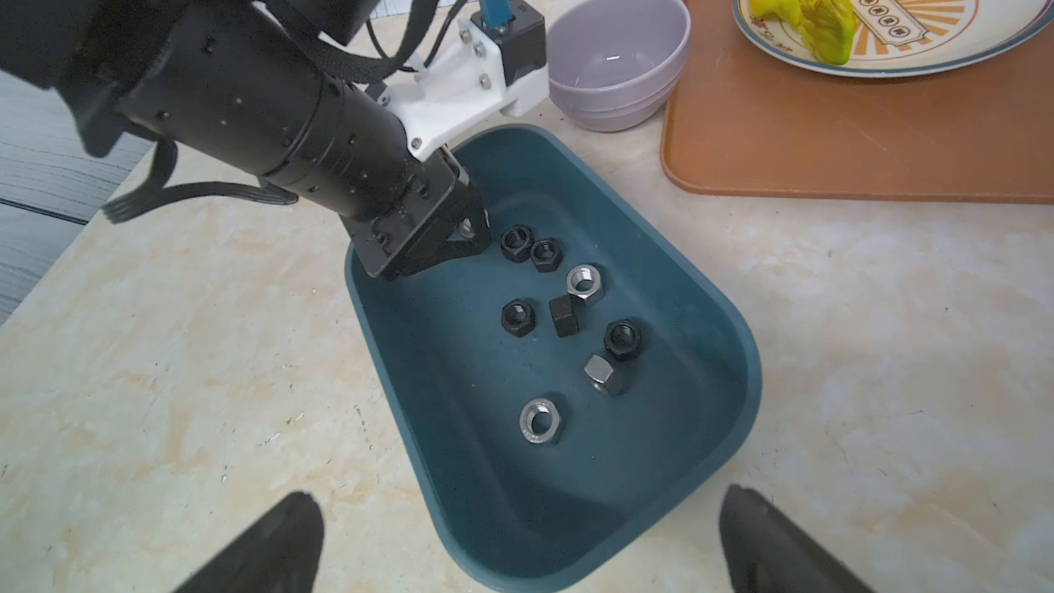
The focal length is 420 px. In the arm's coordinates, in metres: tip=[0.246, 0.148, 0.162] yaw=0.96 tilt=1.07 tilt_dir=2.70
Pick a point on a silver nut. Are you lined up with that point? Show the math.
Silver nut: at (603, 375)
Spot straight below the gripper: (610, 532)
Error right in the image ≈ 0.005 m
Error up in the image ≈ 0.071 m
Image right, in the arm's axes = (cos(yaw), sin(yaw)) = (cos(0.96), sin(0.96)) = (0.574, 0.819)
Image up, in the arm's axes = (-sin(yaw), cos(yaw)) = (-0.819, 0.574)
Move = error right * image right + error up * image up = 0.005 * (0.574, 0.819) + 0.071 * (-0.819, 0.574) = (-0.055, 0.045) m
Target = tip + move = (0.246, 0.148) + (-0.055, 0.045) = (0.191, 0.193) m
Distance to move = sqrt((-0.055)^2 + 0.045^2) = 0.071 m
Lined up (within 0.02 m)? 0.071 >= 0.02, so no
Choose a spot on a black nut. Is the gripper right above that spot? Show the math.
Black nut: at (516, 312)
Spot straight below the gripper: (610, 532)
Error right in the image ≈ -0.051 m
Error up in the image ≈ 0.120 m
Image right, in the arm's axes = (cos(yaw), sin(yaw)) = (cos(0.96), sin(0.96)) = (0.574, 0.819)
Image up, in the arm's axes = (-sin(yaw), cos(yaw)) = (-0.819, 0.574)
Move = error right * image right + error up * image up = -0.051 * (0.574, 0.819) + 0.120 * (-0.819, 0.574) = (-0.128, 0.027) m
Target = tip + move = (0.246, 0.148) + (-0.128, 0.027) = (0.118, 0.175) m
Distance to move = sqrt((-0.128)^2 + 0.027^2) = 0.131 m
Lined up (within 0.02 m)? 0.131 >= 0.02, so no
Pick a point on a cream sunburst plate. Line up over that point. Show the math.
Cream sunburst plate: at (947, 14)
Spot straight below the gripper: (610, 532)
Error right in the image ≈ 0.264 m
Error up in the image ≈ 0.287 m
Image right, in the arm's axes = (cos(yaw), sin(yaw)) = (cos(0.96), sin(0.96)) = (0.574, 0.819)
Image up, in the arm's axes = (-sin(yaw), cos(yaw)) = (-0.819, 0.574)
Move = error right * image right + error up * image up = 0.264 * (0.574, 0.819) + 0.287 * (-0.819, 0.574) = (-0.084, 0.381) m
Target = tip + move = (0.246, 0.148) + (-0.084, 0.381) = (0.162, 0.529) m
Distance to move = sqrt((-0.084)^2 + 0.381^2) = 0.390 m
Lined up to begin with (within 0.02 m)? 0.390 >= 0.02, so no
